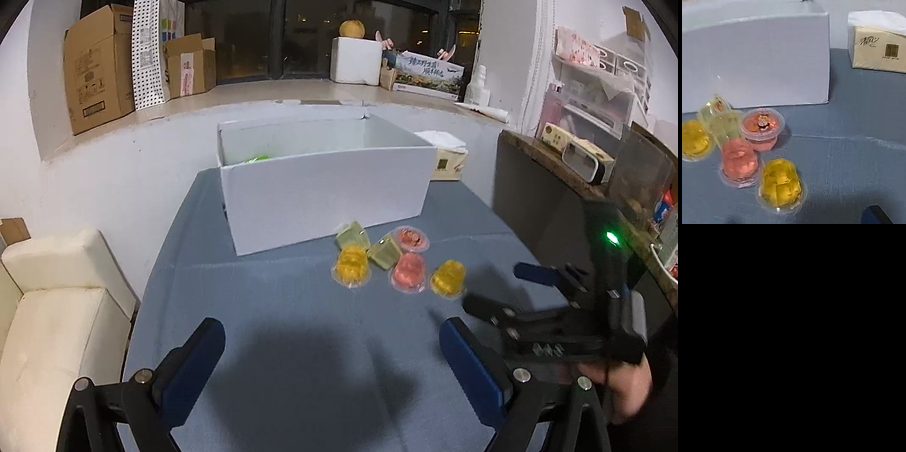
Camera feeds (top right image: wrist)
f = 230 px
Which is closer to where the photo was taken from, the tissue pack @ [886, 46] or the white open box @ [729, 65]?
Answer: The white open box.
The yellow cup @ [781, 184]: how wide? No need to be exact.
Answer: Roughly 33 millimeters.
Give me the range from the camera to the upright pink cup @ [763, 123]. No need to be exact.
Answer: Roughly 219 millimeters.
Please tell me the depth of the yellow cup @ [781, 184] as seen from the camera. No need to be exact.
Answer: Roughly 173 millimeters.
